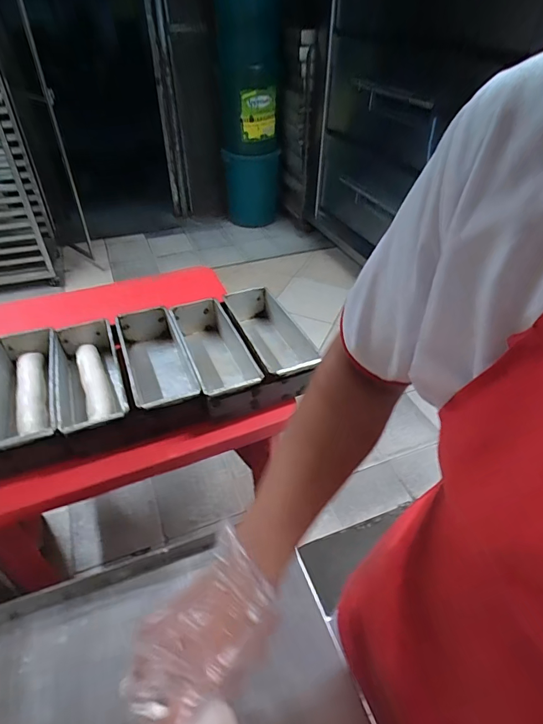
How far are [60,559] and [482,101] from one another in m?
1.57

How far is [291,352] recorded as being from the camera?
43.15 inches

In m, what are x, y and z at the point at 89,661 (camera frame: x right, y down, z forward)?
(-0.196, 0.322, 0.453)

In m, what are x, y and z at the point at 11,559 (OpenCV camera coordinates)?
(-0.649, 0.493, 1.049)

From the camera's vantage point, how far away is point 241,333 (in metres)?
0.97

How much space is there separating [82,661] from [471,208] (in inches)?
22.02

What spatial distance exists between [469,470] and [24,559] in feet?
3.93

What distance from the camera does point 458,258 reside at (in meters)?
0.24

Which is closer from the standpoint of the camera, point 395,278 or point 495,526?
point 495,526

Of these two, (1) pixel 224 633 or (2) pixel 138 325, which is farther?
(2) pixel 138 325

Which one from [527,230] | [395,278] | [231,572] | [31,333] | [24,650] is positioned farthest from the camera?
[31,333]

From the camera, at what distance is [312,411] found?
0.40m

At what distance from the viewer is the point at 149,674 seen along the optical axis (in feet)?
1.08

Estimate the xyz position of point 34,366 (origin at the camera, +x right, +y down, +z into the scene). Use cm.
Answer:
(-58.2, 1.2, 103.3)

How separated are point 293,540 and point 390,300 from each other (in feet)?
0.76

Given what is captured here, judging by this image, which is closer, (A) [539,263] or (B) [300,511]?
(A) [539,263]

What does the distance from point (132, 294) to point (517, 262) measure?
146.8cm

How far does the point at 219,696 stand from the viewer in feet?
1.07

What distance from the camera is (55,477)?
0.84 m

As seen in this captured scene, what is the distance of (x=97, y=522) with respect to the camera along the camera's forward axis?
1.52 m

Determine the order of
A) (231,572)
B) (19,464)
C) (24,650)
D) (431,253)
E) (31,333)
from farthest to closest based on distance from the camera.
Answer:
(31,333) > (19,464) > (24,650) > (231,572) > (431,253)

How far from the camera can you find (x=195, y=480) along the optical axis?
1.62m

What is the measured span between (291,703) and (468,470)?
1.109 ft
